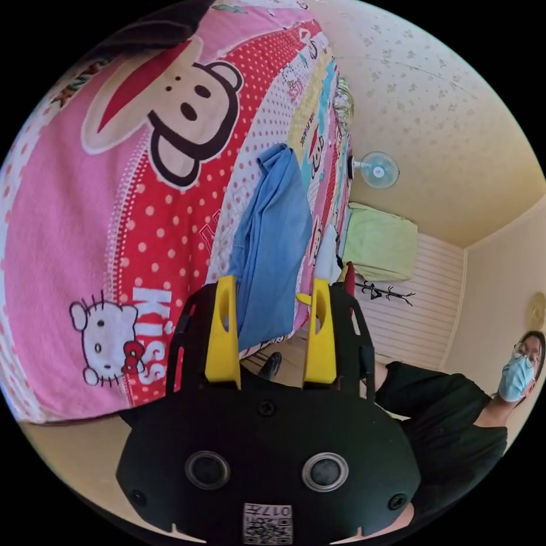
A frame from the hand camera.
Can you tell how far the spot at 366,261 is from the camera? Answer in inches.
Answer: 73.3 in
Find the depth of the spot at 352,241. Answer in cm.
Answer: 192.5 cm
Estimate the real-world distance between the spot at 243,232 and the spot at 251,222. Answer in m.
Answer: 0.020 m
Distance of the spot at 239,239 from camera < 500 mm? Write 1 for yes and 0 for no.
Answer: 1
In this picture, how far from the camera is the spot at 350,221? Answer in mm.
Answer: 1943 mm
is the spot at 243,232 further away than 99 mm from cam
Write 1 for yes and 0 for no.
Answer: 1
